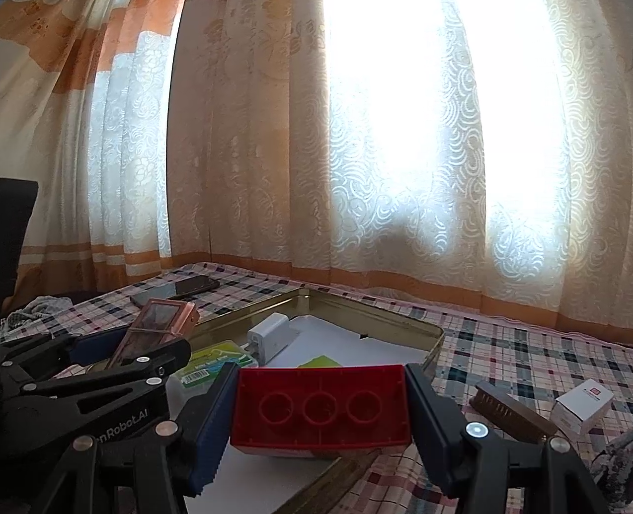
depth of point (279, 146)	552 mm
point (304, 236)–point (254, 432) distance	487 mm
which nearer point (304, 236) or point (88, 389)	Point (88, 389)
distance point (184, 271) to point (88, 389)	577 mm
